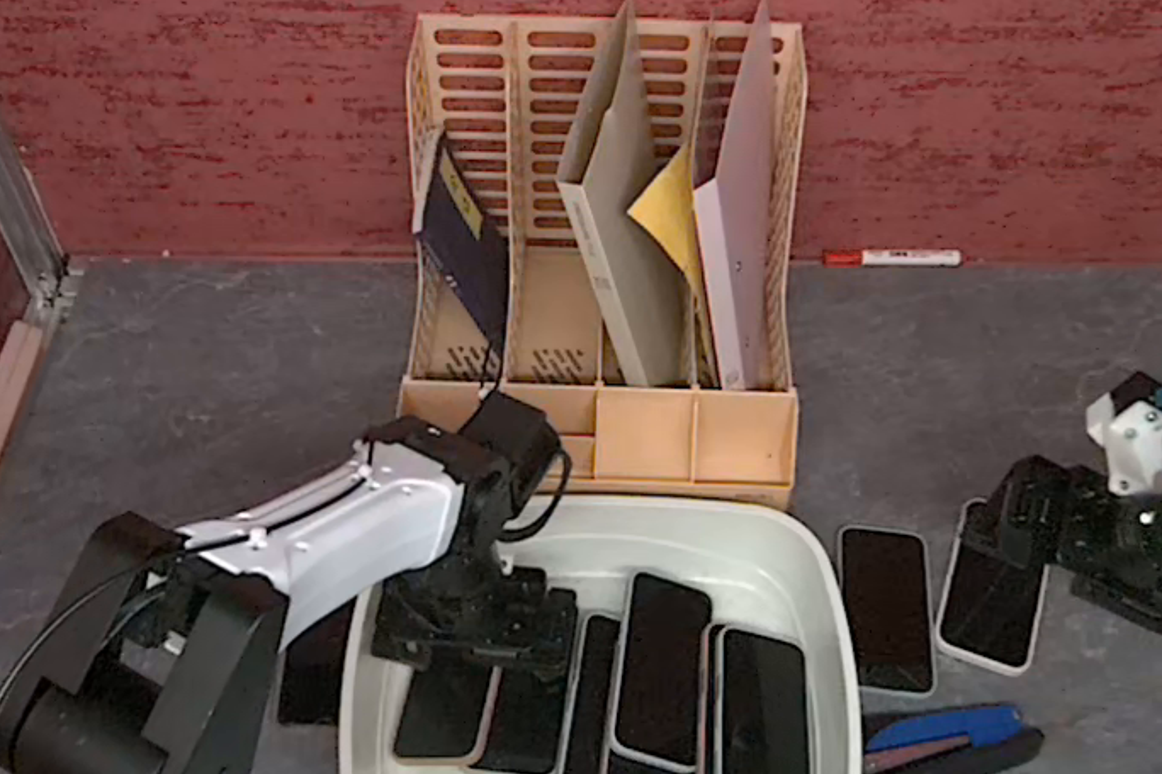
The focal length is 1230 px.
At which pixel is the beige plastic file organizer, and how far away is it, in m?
(610, 428), 1.043 m
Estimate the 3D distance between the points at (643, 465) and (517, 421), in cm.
24.0
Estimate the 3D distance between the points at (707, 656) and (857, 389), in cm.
33.3
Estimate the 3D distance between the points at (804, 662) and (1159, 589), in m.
0.304
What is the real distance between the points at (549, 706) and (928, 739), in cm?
27.6
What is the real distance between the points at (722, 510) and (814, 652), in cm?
12.9
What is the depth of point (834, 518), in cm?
106.0
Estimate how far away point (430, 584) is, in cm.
79.3
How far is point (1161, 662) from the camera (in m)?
0.973
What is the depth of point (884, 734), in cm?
89.8
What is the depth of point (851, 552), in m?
1.018
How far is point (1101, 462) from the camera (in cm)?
76.1
